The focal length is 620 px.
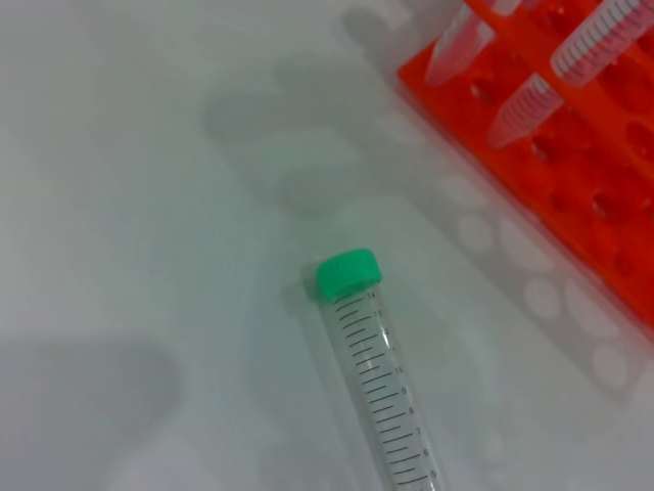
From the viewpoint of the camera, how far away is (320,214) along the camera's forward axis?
0.704 ft

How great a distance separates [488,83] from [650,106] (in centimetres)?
6.1

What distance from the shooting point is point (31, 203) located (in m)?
0.18

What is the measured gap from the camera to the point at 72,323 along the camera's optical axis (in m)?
0.17

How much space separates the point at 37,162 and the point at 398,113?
0.435ft

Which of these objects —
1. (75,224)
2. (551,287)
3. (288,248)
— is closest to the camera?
(75,224)

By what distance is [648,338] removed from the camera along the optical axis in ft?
0.82

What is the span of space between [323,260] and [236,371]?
4.8 centimetres

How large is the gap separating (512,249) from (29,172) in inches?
6.74

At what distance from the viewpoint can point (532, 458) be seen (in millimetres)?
210

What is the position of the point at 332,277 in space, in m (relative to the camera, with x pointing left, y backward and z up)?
(-0.004, -0.193, -0.009)

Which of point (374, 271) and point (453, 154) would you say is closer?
point (374, 271)

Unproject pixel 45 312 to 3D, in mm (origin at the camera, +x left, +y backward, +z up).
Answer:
(74, -169, -17)

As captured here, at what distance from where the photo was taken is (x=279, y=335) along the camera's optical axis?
19.2 cm

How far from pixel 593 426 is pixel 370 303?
0.10 m

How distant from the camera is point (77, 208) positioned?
183 mm

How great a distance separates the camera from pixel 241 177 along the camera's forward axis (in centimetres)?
20.8

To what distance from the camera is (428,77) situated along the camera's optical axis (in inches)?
9.66

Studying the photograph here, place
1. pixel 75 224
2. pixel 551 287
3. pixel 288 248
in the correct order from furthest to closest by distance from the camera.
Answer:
pixel 551 287 → pixel 288 248 → pixel 75 224

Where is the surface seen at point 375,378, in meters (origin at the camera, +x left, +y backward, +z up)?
(-0.017, -0.189, -0.039)

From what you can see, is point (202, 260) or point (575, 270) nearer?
point (202, 260)

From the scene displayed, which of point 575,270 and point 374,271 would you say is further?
point 575,270

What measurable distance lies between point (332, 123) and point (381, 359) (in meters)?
0.09
